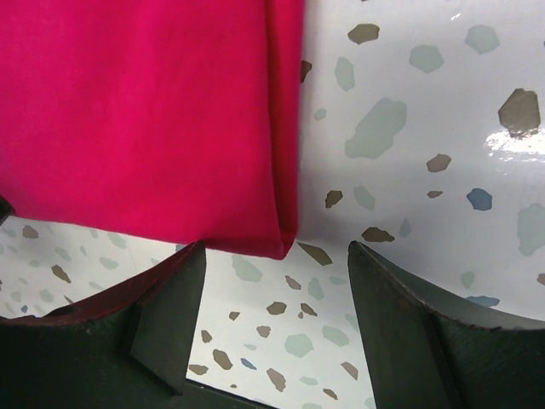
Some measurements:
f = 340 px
Who is nearer to the camera, pixel (149, 377) or pixel (379, 252)?

Pixel (149, 377).

please estimate depth for pixel (337, 88)

12.5cm.

Estimate how far pixel (337, 88) lies from pixel (149, 377) in the physical scene.

11.2cm.

Estimate the distance between the camera and pixel (304, 53).

12.4cm.

I want to know how far pixel (388, 179) is from the camera.

13.3cm.

Distance of pixel (238, 30) from the lens?

11.5cm.

is the camera less than 7.9cm away from pixel (374, 82)

No.

Please estimate how far pixel (374, 82) lies from pixel (238, 30).

5.1cm.

